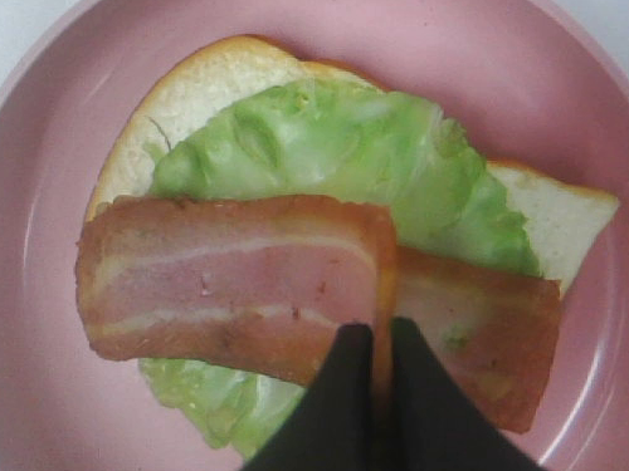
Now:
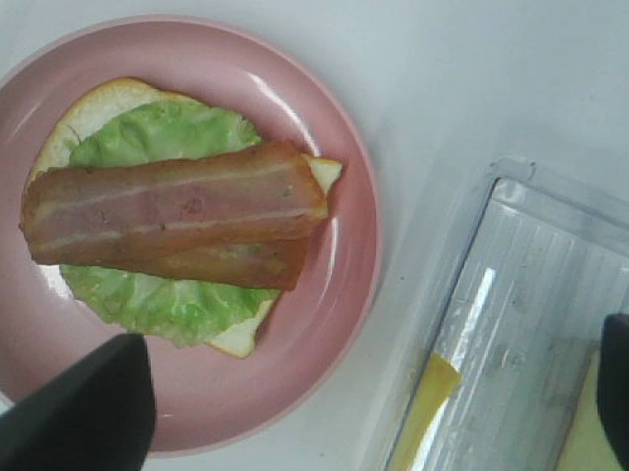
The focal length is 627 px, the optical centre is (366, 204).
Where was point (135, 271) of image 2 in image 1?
[255, 372]
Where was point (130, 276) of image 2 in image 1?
[248, 379]
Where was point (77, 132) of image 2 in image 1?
[165, 130]
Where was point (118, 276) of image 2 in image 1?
[229, 378]
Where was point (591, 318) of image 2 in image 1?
out of view
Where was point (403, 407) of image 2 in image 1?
out of view
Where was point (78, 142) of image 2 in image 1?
[167, 148]
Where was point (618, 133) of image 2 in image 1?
out of view
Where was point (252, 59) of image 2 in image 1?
out of view
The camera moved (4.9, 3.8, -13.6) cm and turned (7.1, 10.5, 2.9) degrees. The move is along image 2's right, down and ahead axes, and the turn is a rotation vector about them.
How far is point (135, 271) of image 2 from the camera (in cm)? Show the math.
In image 1: (255, 372)
Lens distortion: small
Without the rotation = (255, 372) rotated by (-7.1, -10.5, -2.9) degrees = (135, 479)
Shift in y = 479 − 271 = 208 px
Pixels from centre = 479 − 204 = 275 px
Depth = (focal length × move down − pixels from centre × move ahead) ÷ shift = (627 × 3.8 − 275 × (-13.6)) ÷ 208 = (2382.6 − (-3740)) ÷ 208 = 6122.6 ÷ 208 = 29.4 cm
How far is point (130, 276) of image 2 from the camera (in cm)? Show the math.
In image 1: (248, 379)
Lens distortion: small
Without the rotation = (248, 379) rotated by (-7.1, -10.5, -2.9) degrees = (127, 488)
Shift in y = 488 − 276 = 212 px
Pixels from centre = 488 − 204 = 284 px
Depth = (focal length × move down − pixels from centre × move ahead) ÷ shift = (627 × 3.8 − 284 × (-13.6)) ÷ 212 = (2382.6 − (-3862.4)) ÷ 212 = 6245 ÷ 212 = 29.5 cm
